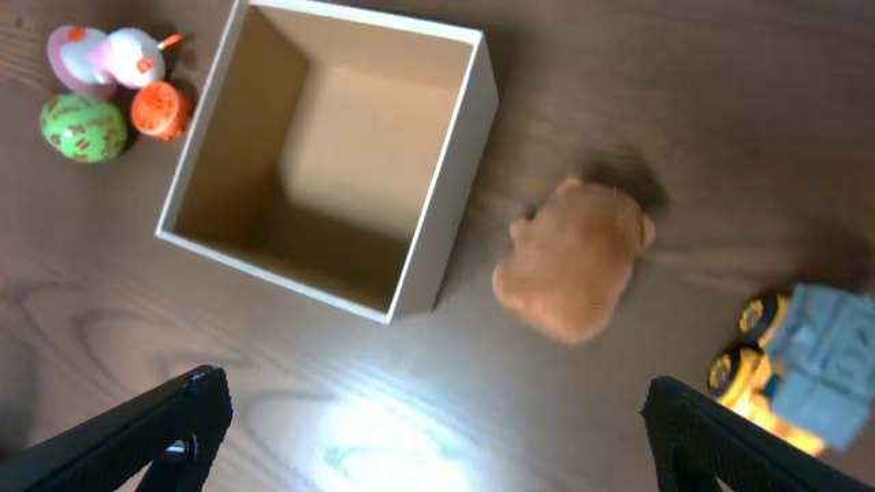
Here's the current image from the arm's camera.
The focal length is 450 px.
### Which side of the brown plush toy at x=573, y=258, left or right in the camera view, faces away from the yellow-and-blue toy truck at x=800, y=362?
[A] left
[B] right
A

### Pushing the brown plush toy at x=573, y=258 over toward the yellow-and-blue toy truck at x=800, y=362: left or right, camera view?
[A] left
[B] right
B

